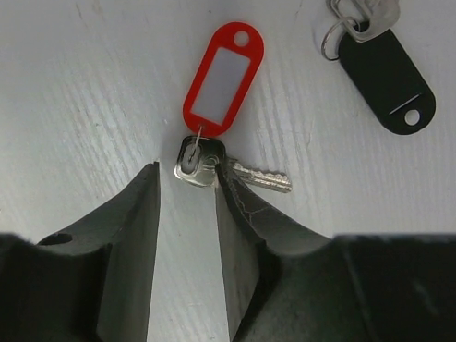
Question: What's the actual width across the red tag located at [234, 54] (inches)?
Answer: 0.9 in

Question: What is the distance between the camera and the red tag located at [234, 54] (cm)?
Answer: 14.6 cm

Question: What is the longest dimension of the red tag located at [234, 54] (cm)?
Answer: 4.7 cm

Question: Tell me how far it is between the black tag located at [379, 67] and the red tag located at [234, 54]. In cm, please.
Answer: 5.7 cm

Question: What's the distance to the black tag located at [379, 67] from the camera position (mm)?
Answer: 140 mm

